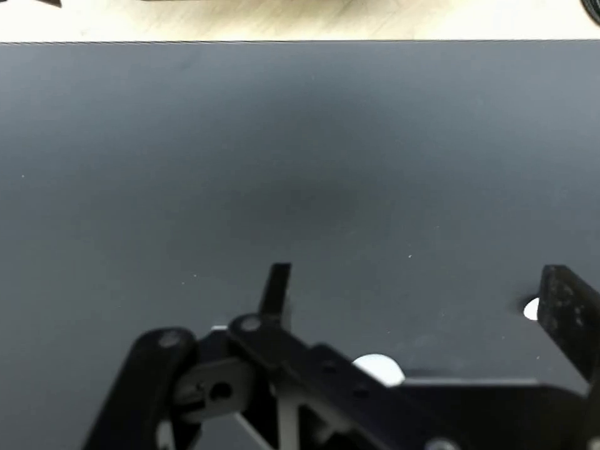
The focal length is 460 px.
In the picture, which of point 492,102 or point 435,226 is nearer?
point 492,102

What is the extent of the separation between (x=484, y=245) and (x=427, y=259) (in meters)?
0.064

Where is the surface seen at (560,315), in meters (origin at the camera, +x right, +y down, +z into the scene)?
(0.083, 0.029, 0.140)

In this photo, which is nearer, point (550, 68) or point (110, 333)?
point (550, 68)

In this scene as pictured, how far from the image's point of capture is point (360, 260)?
19.15 inches

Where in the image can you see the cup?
[378,367]

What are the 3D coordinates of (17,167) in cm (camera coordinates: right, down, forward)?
(-26.0, -5.4, 44.6)

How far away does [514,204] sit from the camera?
1.530 feet

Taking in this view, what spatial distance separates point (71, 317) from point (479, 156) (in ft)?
1.483

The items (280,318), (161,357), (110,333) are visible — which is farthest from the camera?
(110,333)

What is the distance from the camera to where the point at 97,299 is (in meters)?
0.493

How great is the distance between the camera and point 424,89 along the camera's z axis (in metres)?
0.429

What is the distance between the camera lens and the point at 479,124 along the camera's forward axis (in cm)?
43.9

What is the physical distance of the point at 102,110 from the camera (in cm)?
43.3

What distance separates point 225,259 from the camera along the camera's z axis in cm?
48.3

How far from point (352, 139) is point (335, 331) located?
21.6 cm

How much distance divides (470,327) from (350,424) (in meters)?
0.484

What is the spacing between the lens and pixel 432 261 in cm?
48.7
